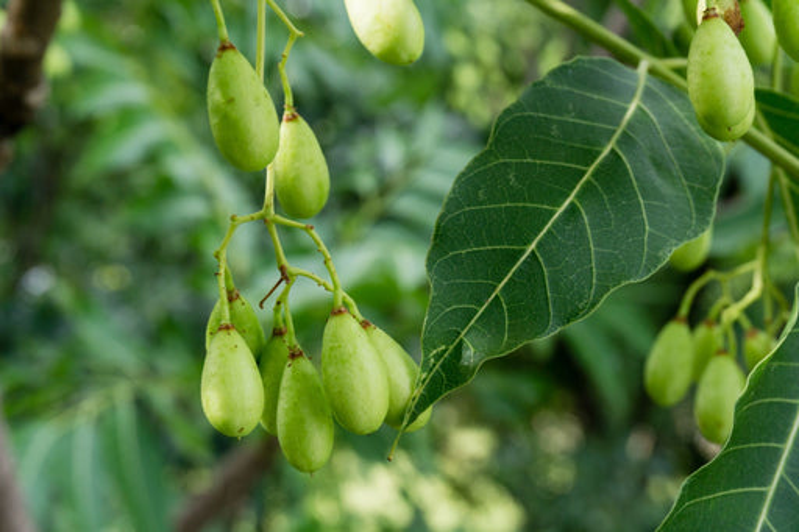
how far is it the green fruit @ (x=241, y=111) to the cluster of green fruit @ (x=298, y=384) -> 4.1 cm
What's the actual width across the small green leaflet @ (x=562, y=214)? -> 3.1 cm
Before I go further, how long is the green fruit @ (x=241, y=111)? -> 1.9 cm
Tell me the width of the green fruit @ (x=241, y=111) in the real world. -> 0.9 cm
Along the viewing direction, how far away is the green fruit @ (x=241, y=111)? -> 18.7 cm
